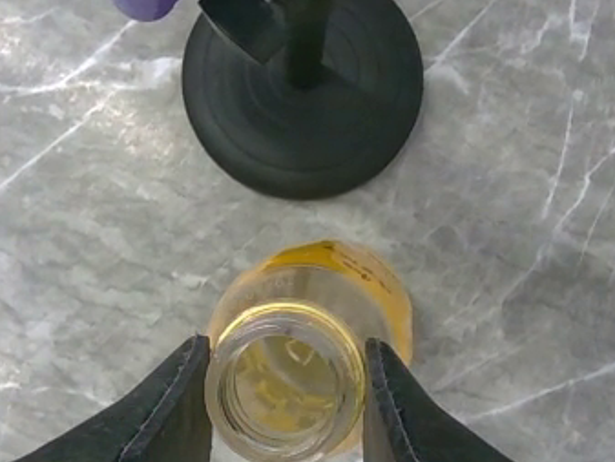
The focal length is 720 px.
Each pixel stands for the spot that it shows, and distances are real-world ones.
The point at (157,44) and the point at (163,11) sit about 11.3 centimeters from each other.
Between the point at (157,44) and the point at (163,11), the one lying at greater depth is the point at (157,44).
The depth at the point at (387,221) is 35.2 centimeters.
